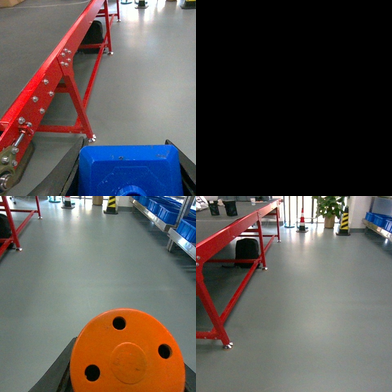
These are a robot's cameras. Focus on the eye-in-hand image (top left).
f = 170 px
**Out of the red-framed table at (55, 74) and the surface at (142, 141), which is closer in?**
the red-framed table at (55, 74)

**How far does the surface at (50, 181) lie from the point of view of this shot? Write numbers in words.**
seven centimetres

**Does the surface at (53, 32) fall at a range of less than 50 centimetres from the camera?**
no

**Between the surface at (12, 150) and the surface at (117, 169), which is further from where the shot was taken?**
the surface at (12, 150)

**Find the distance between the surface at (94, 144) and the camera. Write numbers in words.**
one hundred twenty-six centimetres

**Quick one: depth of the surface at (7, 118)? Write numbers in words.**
forty-four centimetres

